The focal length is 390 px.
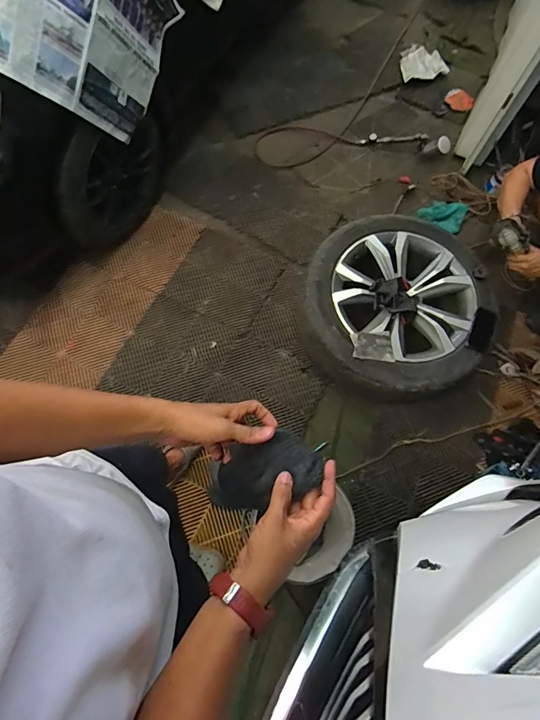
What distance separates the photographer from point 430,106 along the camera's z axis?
6.882 feet

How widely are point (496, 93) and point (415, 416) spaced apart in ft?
4.56

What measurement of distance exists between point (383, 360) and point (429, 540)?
2.134 ft

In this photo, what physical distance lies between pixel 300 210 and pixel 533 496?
57.80 inches

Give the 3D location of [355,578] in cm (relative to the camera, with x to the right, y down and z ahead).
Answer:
(19.8, 50.9, 91.6)

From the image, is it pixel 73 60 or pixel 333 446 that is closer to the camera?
pixel 73 60

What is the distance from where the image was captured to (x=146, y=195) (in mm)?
1699

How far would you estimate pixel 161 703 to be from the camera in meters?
0.37

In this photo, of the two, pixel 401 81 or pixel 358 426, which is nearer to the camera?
pixel 358 426

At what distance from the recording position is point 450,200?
189.6 cm

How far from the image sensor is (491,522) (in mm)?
806

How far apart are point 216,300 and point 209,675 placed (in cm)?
141.4

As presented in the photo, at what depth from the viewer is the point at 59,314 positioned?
1.59 m

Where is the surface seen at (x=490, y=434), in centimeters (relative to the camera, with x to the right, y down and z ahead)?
(84.6, 28.4, 150.7)

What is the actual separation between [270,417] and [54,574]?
33.3 centimetres

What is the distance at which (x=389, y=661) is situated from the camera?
572mm

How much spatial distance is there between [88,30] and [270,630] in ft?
6.21

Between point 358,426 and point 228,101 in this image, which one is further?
point 228,101

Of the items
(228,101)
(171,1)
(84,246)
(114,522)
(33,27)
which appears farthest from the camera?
(228,101)

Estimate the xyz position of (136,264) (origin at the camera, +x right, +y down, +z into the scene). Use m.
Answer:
(-0.568, -0.407, 1.673)

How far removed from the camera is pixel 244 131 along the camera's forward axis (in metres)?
2.07

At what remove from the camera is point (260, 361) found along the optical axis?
1.57 meters

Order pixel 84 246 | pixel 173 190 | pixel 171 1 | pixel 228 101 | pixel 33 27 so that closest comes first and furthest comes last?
1. pixel 33 27
2. pixel 171 1
3. pixel 84 246
4. pixel 173 190
5. pixel 228 101
